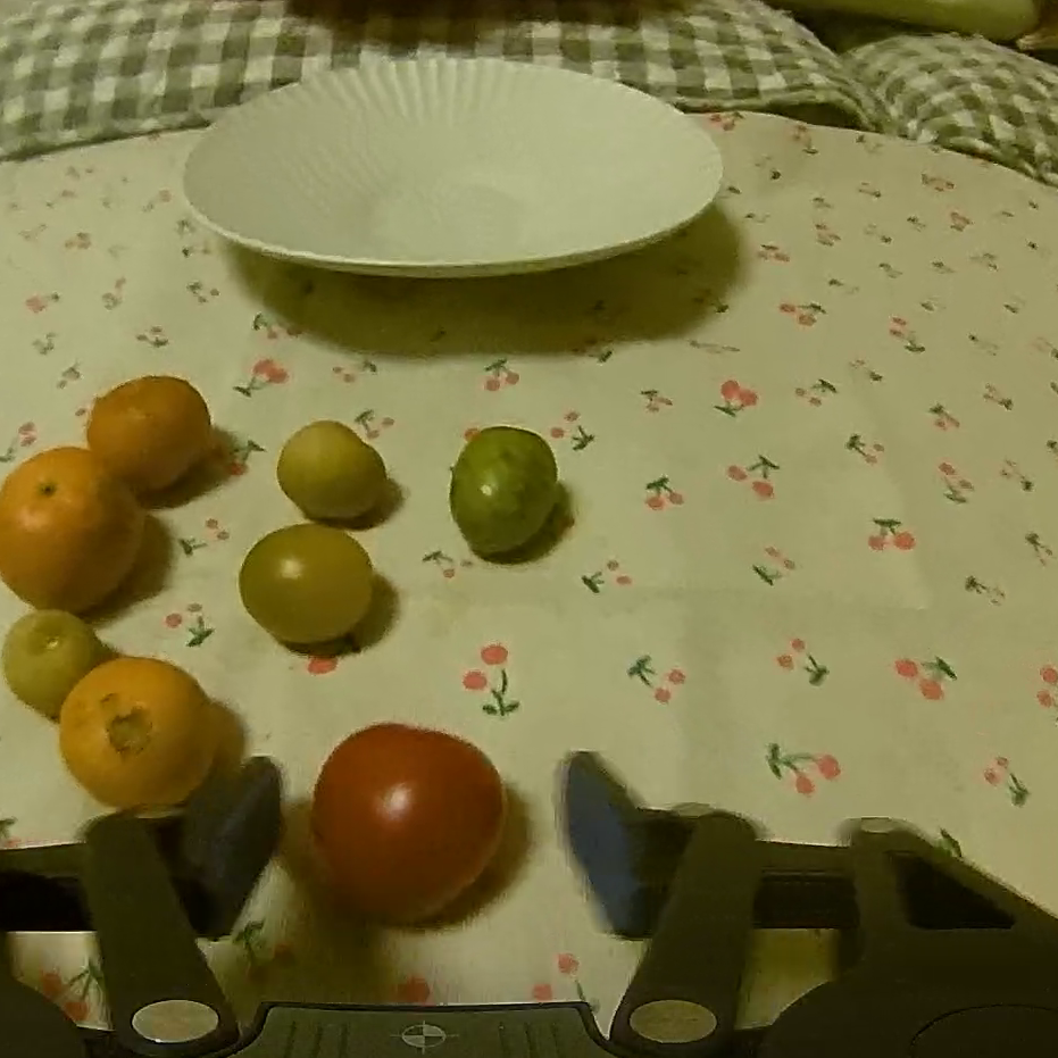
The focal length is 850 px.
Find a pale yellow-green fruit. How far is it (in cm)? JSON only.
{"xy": [49, 656], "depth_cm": 18.0}
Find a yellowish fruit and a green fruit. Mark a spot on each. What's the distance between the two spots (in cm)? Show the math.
Yellowish fruit: at (330, 468), depth ≈ 22.0 cm
Green fruit: at (505, 490), depth ≈ 20.9 cm
Difference in the image plane ≈ 4.5 cm
Depth difference = 22.0 − 20.9 = 1.1 cm
Distance = √(difference in the image plane² + depth difference²) = √(4.5² + 1.1²) = 4.6 cm
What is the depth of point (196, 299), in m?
0.300
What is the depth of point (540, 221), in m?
0.327
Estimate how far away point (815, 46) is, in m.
0.433
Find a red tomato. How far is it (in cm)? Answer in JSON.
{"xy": [409, 819], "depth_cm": 14.7}
